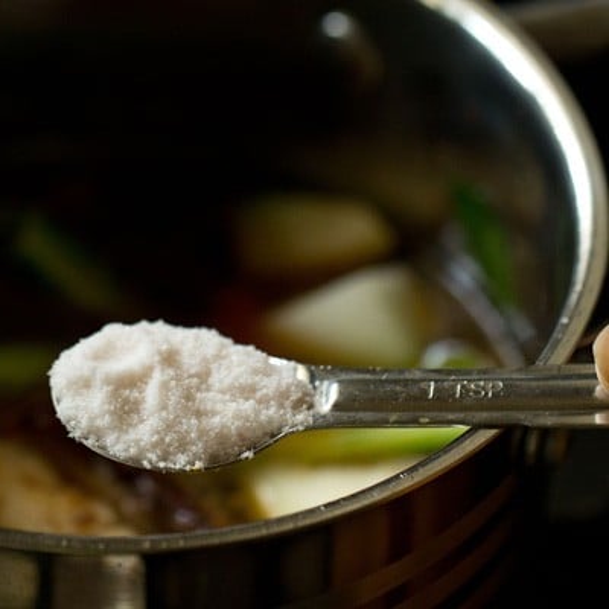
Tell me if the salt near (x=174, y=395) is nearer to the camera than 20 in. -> Yes.
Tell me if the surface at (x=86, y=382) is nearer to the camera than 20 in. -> Yes.
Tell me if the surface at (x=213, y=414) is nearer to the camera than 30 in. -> Yes.
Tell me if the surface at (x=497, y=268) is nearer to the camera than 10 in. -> No.
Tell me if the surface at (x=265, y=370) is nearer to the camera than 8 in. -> No.
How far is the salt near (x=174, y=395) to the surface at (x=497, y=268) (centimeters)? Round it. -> 17 cm.
